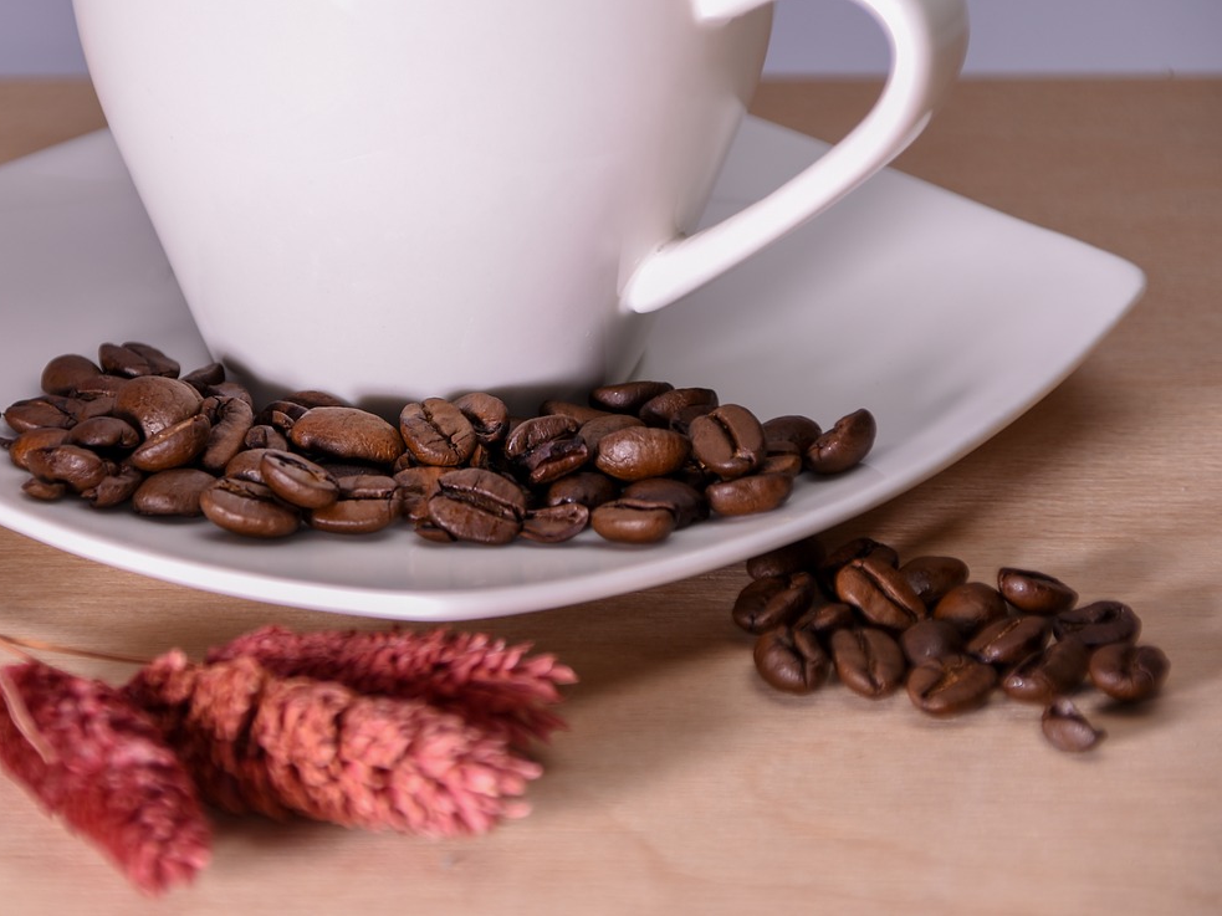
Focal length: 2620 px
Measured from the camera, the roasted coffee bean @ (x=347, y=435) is 11.4 inches away.
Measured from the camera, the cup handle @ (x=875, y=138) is 11.1 inches away.
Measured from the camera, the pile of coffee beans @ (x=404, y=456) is 11.4 inches away.
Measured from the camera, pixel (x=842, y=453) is 11.2 inches away.
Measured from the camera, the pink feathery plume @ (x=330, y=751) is 9.6 inches away.
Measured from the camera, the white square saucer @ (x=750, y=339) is 13.0 inches away.
